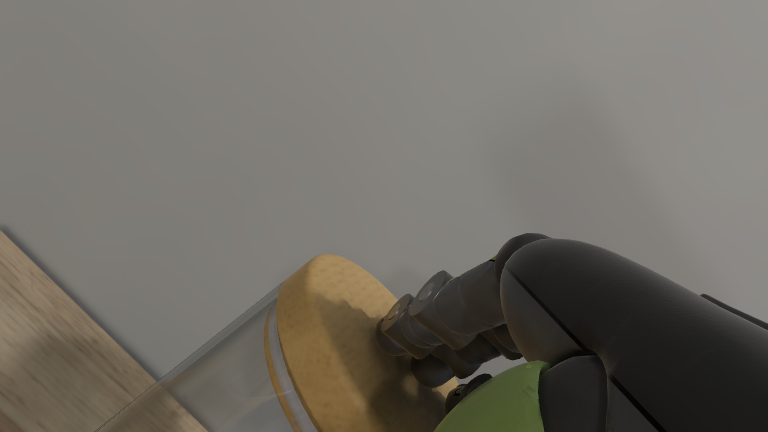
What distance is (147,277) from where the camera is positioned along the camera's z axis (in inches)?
13.91

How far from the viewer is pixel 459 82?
0.316m

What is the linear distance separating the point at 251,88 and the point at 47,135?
0.121m

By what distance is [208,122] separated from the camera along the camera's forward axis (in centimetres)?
32.6

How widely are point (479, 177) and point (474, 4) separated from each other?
93 mm

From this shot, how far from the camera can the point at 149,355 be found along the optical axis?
1.208ft

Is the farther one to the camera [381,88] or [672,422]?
[381,88]

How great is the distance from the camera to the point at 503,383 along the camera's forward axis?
91 mm

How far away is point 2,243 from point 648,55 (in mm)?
376

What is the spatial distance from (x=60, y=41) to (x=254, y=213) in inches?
5.47

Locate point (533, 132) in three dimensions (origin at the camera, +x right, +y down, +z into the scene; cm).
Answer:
(8.3, -4.6, 32.2)

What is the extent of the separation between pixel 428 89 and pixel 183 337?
0.699 ft

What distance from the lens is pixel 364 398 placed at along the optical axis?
0.161 meters

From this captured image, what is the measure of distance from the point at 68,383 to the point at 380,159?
0.207 meters

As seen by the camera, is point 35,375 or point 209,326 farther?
point 209,326

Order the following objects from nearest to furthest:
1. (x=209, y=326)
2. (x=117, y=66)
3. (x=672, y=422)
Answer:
(x=672, y=422) < (x=117, y=66) < (x=209, y=326)

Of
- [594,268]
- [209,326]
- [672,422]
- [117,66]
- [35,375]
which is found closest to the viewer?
[672,422]

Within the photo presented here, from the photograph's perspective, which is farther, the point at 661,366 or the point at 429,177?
the point at 429,177

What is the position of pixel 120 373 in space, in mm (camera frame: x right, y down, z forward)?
(-157, 94, 347)

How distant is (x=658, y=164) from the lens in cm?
32.5

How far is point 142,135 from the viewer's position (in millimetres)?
329

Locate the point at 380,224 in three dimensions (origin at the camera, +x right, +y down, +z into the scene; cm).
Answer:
(-0.2, 0.5, 34.0)

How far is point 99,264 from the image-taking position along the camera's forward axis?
0.352m
